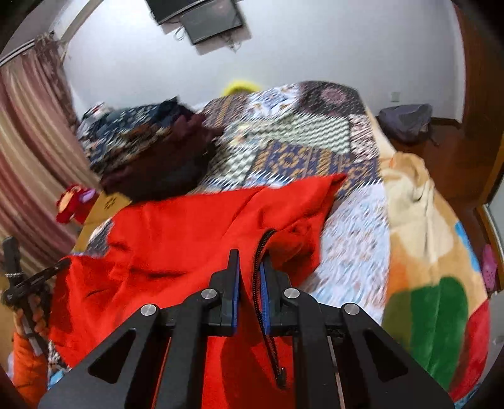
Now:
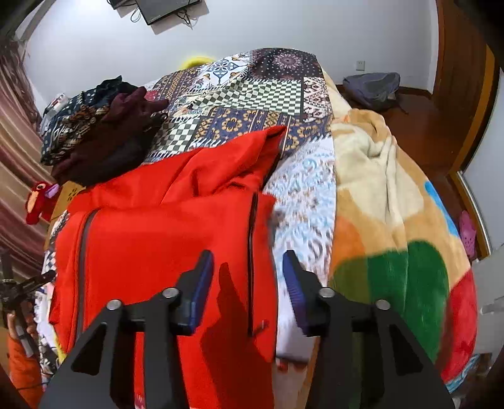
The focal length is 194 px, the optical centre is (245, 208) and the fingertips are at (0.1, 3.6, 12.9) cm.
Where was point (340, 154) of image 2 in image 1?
[390, 199]
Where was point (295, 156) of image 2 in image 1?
[351, 199]
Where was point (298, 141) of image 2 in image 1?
[349, 182]
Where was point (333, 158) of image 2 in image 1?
[385, 203]
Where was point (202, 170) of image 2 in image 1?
[269, 208]
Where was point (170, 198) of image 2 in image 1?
[235, 232]
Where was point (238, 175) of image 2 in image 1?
[303, 216]
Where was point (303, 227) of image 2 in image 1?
[365, 265]
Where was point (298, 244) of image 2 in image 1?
[362, 279]
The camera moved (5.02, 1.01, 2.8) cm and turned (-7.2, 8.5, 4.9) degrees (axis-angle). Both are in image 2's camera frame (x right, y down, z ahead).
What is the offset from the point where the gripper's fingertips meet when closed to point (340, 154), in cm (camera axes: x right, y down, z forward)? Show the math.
In image 1: (390, 199)
Lens distortion: too large to triangulate
Estimated depth ≈ 21.1 cm
Right of the camera ≈ 11.6 cm
Down from the camera ≈ -6.6 cm
Offset = (right, down, depth) − fingertips = (11.6, -6.6, 21.1) − (0.1, 3.6, 12.9) = (11.5, -10.2, 8.2) cm
Between the fingers? no
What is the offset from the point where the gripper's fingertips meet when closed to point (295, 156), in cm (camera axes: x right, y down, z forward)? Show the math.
In image 1: (351, 199)
Lens distortion: too large to triangulate
Estimated depth ≈ 26.1 cm
Right of the camera ≈ 7.0 cm
Down from the camera ≈ -7.3 cm
Offset = (right, down, depth) − fingertips = (7.0, -7.3, 26.1) − (0.1, 3.6, 12.9) = (6.9, -10.9, 13.2) cm
Between the fingers? no
